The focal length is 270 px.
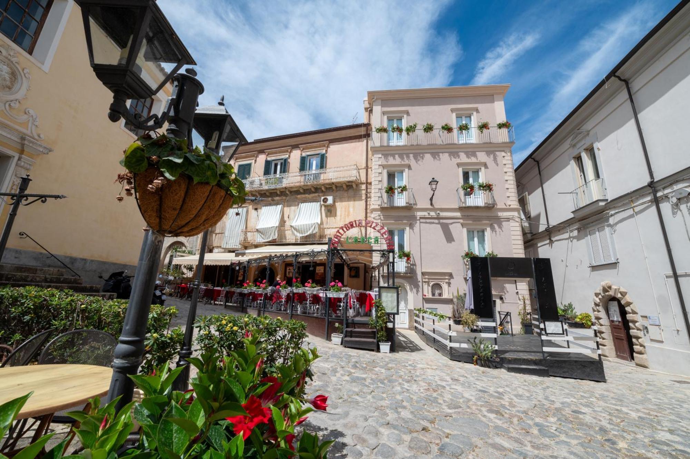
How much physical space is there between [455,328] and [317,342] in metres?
6.24

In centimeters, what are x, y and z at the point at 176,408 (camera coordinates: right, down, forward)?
(-67, 71, 109)

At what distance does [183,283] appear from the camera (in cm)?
1948

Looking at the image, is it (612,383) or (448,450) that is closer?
(448,450)

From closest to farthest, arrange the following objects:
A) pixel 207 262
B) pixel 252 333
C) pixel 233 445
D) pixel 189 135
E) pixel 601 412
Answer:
pixel 233 445 < pixel 189 135 < pixel 252 333 < pixel 601 412 < pixel 207 262

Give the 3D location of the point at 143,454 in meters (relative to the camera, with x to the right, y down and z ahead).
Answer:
(-0.66, 0.74, 0.90)

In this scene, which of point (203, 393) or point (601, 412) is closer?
point (203, 393)

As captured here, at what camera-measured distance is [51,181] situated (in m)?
7.48

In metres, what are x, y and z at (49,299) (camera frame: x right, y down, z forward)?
(-4.88, 1.16, 4.52)

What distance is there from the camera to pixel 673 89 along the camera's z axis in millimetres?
8672

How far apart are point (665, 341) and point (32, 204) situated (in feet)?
60.7

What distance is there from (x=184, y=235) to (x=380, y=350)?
750cm

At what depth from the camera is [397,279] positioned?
1375 centimetres

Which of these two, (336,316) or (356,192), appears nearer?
(336,316)

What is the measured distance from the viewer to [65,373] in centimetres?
218

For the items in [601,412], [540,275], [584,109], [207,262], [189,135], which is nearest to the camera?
[189,135]

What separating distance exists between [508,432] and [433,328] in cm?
643

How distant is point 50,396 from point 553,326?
38.8 ft

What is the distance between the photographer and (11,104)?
6.65 m

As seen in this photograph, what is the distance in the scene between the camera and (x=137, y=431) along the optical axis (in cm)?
172

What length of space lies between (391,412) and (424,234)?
1097cm

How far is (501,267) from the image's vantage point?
9.26 meters

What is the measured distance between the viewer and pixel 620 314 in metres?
10.2
